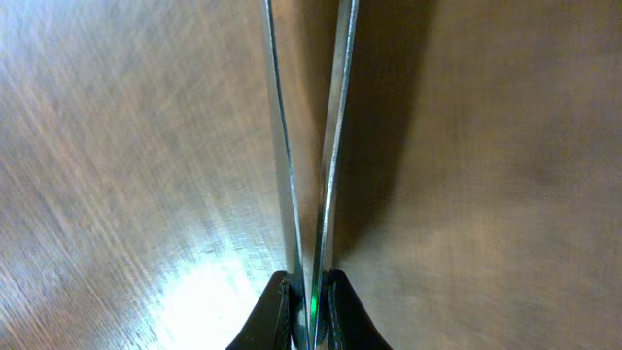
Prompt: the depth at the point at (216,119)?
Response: 0.091 m

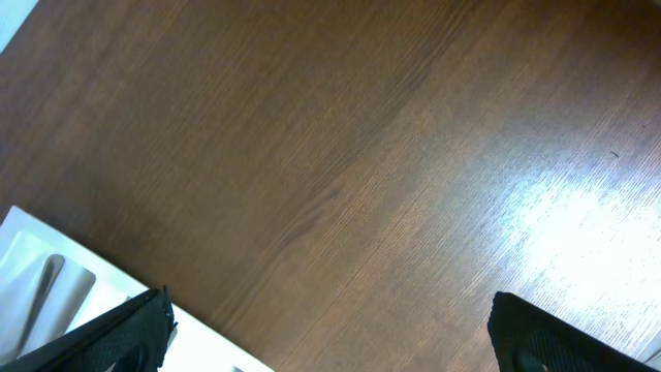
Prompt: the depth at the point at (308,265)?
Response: 0.383 m

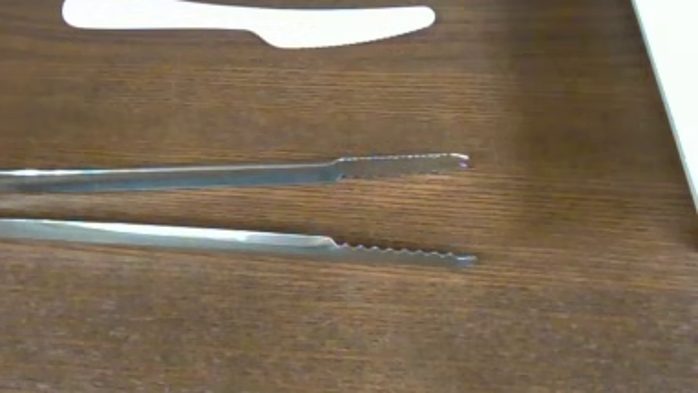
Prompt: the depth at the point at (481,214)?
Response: 0.219 m

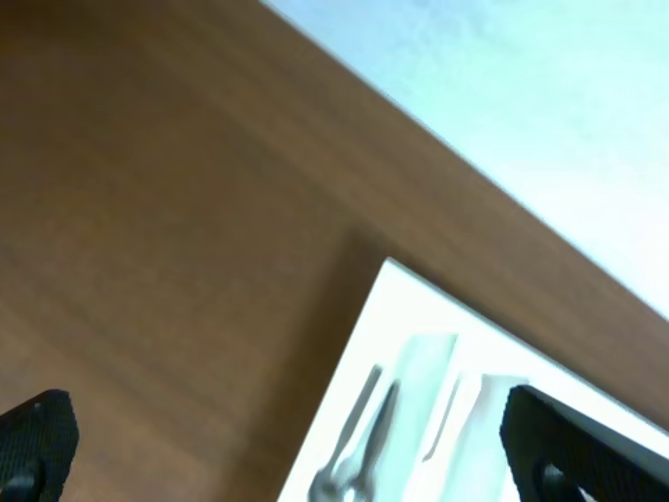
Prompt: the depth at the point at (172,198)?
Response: 0.407 m

